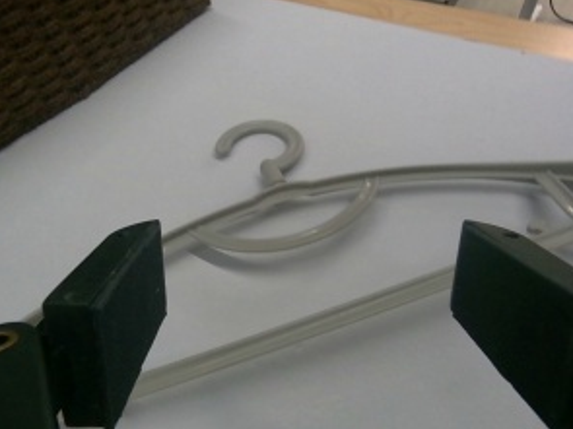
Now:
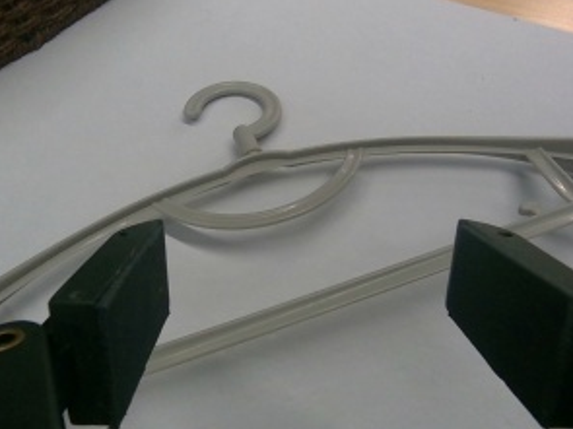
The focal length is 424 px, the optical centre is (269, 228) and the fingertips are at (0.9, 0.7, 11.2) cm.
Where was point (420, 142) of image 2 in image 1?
[433, 169]
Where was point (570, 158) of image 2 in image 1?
out of view
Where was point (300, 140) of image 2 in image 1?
[321, 171]
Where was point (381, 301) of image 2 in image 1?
[400, 316]
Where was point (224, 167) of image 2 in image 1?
[252, 197]
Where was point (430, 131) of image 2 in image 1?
[443, 159]
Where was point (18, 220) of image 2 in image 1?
[69, 249]
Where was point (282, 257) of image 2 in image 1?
[306, 277]
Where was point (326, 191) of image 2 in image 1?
[345, 216]
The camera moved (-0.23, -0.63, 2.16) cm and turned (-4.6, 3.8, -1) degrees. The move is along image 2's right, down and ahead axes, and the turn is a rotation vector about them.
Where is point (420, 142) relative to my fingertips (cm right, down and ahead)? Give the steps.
Match in image 1: (433, 169)
Lens distortion: small
With the camera's turn undone = (433, 169) rotated by (4.6, -3.8, 1) degrees = (405, 138)
Shift in x = 405 - 420 = -15 px
Pixels from centre = 405 - 269 = 136 px
Depth = (focal length × move right - pixels from centre × move ahead) / shift = (424 × (-0.23) - 136 × 2.16) / (-15) = (-97.52 - 293.76) / (-15) = -391.28 / (-15) = 26.1 cm
Right of the camera = (x - centre x) × depth / focal length = (420 - 269) × 26.1 / 424 = 9.3 cm
Down from the camera = (y - centre y) × depth / focal length = (142 - 228) × 26.1 / 424 = -5.3 cm
Offset = (right, down, depth) - fingertips = (9.3, -5.3, 26.1) - (0.9, 0.7, 11.2) = (8.4, -6.0, 14.9) cm
Between the fingers? no
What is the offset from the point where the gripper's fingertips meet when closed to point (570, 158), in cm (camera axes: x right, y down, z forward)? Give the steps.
Match in image 1: out of view, so can't triangulate
Estimated depth ≈ 24.1 cm
Right of the camera ≈ 17.3 cm
Down from the camera ≈ -4.1 cm
Offset = (right, down, depth) - fingertips = (17.3, -4.1, 24.1) - (0.9, 0.7, 11.2) = (16.4, -4.8, 12.9) cm
Between the fingers? no
